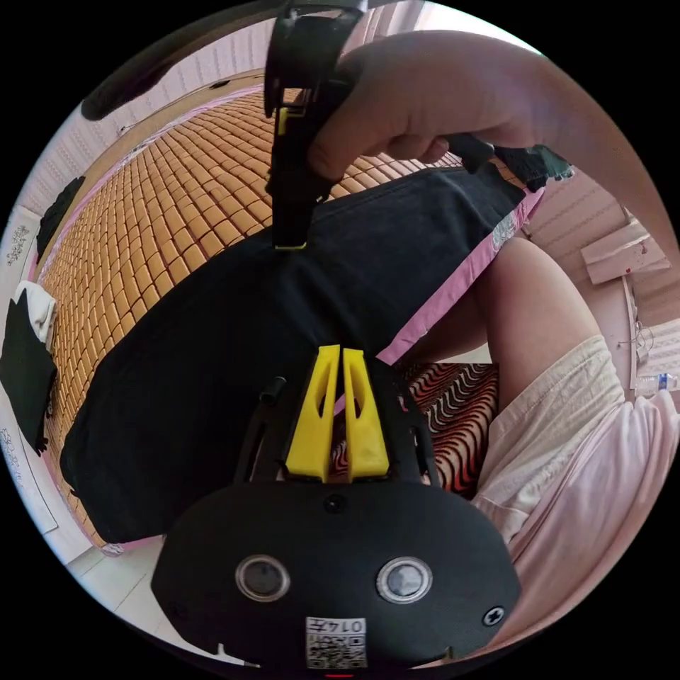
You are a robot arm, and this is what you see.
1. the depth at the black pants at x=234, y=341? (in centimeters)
17.8 cm.
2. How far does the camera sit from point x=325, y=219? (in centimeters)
20.9 cm.
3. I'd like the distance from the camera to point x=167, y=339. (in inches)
6.5 in.
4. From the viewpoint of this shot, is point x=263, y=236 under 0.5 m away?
Yes.
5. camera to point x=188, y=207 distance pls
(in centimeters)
20.7 cm.
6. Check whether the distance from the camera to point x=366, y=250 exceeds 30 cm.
No.
